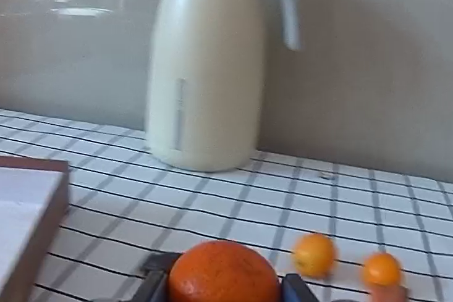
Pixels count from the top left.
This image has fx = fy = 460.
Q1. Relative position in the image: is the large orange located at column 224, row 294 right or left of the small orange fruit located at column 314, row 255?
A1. Left.

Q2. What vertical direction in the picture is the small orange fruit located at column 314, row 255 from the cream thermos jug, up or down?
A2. Down.

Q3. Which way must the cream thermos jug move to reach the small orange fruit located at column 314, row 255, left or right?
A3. Right.

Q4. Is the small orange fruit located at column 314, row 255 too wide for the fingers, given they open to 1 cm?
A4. Yes.

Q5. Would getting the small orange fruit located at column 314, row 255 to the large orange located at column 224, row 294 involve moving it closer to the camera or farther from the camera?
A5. Closer.

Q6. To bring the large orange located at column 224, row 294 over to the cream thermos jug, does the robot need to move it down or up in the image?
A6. Up.

